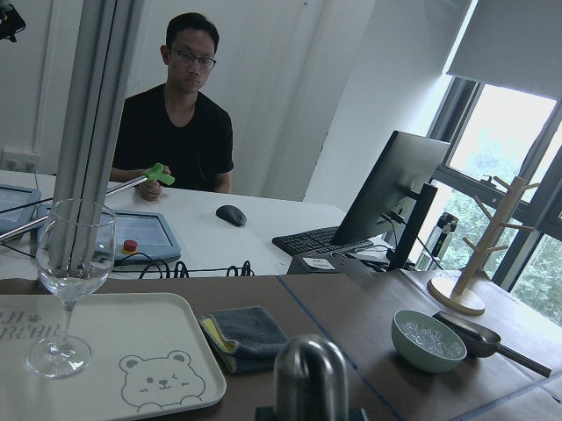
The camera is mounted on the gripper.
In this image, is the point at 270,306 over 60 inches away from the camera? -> no
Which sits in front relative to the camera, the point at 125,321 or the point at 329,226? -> the point at 125,321
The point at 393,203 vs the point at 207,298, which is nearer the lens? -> the point at 207,298
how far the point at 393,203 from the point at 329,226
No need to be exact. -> 17 inches
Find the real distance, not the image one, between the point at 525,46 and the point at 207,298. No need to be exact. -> 92 inches
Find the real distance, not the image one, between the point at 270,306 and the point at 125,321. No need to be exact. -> 10 inches
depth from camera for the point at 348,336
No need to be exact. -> 29 inches
